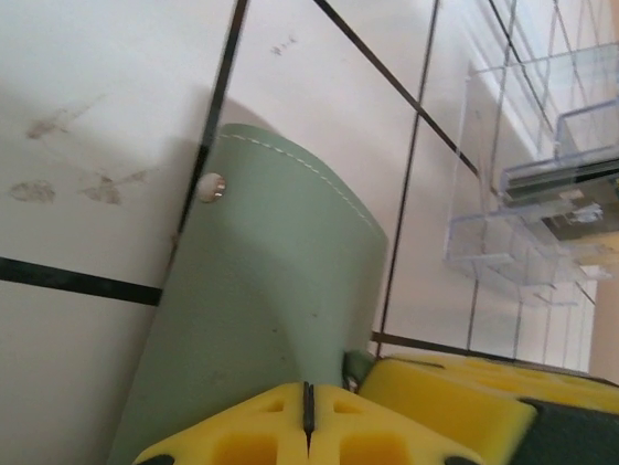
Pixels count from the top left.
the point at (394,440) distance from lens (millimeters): 69
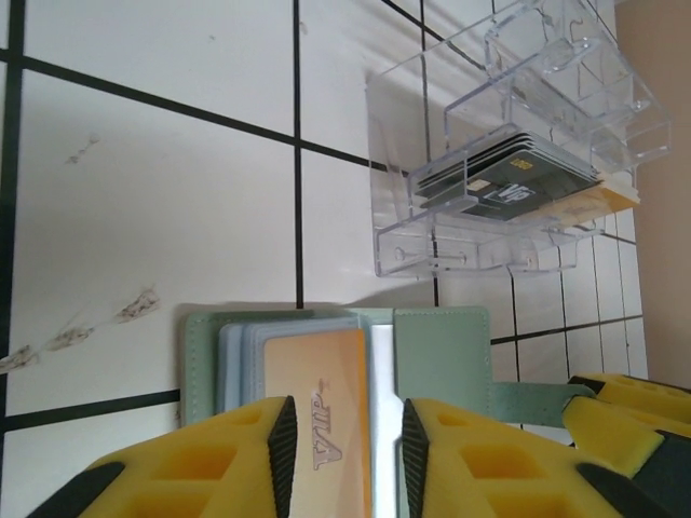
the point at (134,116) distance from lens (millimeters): 140
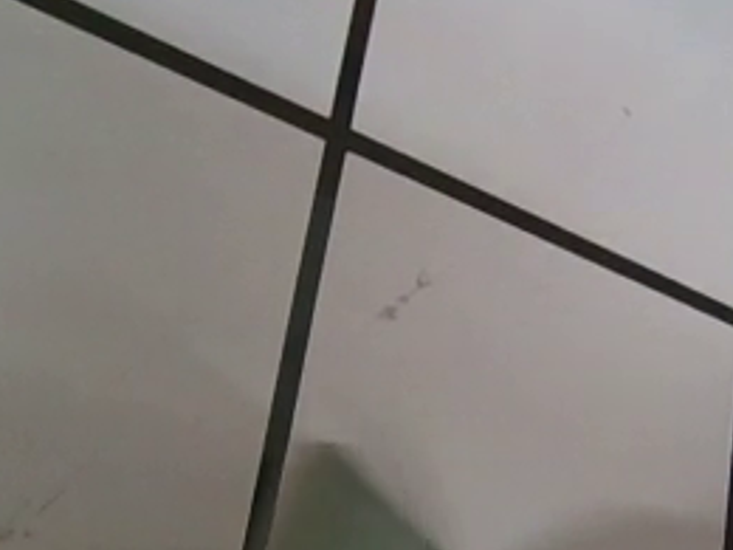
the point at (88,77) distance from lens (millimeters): 168
